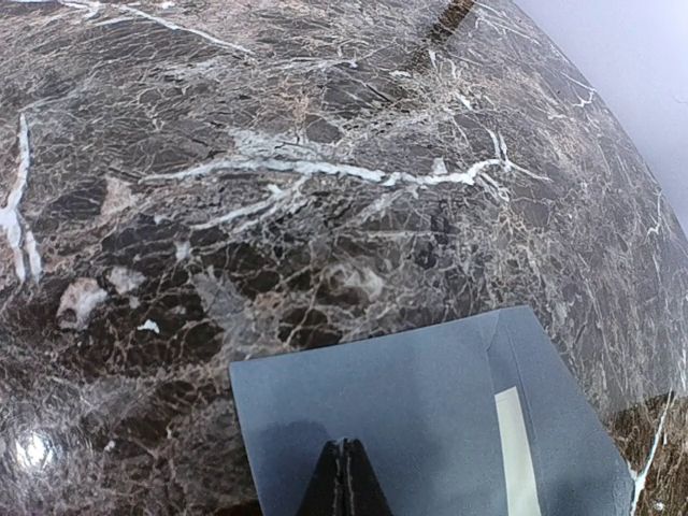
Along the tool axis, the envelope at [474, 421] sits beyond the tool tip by 22 mm.
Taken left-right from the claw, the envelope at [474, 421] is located 48 mm to the right.
